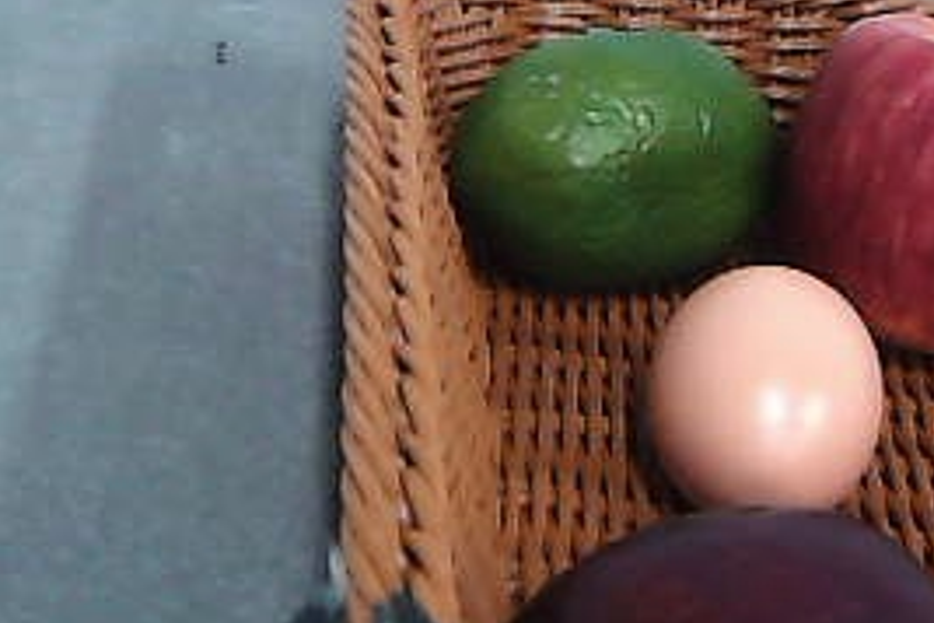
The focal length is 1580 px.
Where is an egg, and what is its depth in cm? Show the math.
Pixel: (767, 362)
Endpoints: (648, 386), (879, 386)
Span in pixels = 879 − 648 = 231 px
Real span ≈ 4.1 cm
Depth = focal length × real span ÷ span in pixels = 1580 × 4.1 ÷ 231 = 28.0 cm
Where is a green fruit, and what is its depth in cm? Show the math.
Pixel: (613, 152)
Endpoints: (612, 33), (612, 288)
Span in pixels = 288 − 33 = 255 px
Real span ≈ 5.6 cm
Depth = focal length × real span ÷ span in pixels = 1580 × 5.6 ÷ 255 = 34.7 cm
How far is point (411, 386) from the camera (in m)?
0.240
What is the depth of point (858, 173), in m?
0.339
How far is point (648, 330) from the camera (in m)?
0.359
